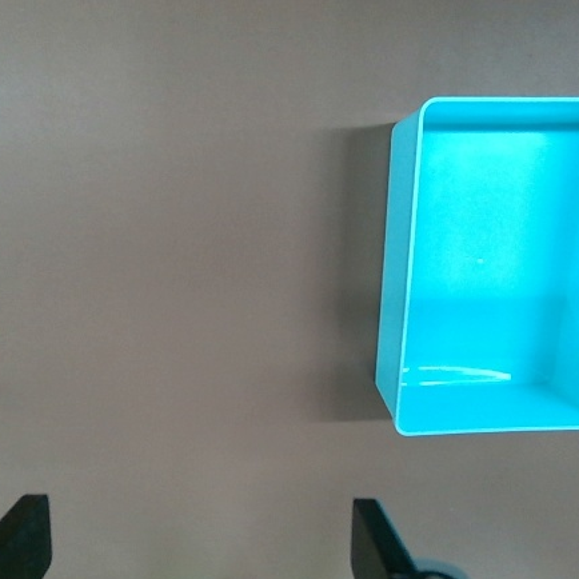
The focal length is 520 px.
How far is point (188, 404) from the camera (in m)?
0.587
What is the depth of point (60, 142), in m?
0.503
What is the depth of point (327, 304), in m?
0.562
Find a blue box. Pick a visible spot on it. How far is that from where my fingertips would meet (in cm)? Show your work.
Where the fingertips would meet: pixel (205, 510), depth ~ 16.4 cm
Blue box: pixel (524, 200), depth ~ 54.4 cm
Ahead = object depth - fingertip depth = 54.4 - 16.4 = 38.0 cm
Right of the fingertips ~ 31.4 cm
Down from the fingertips ~ -18.9 cm
Total distance = sqrt(ahead**2 + right**2 + down**2) = sqrt(38.0**2 + 31.4**2 + (-18.9)**2) = 52.8 cm
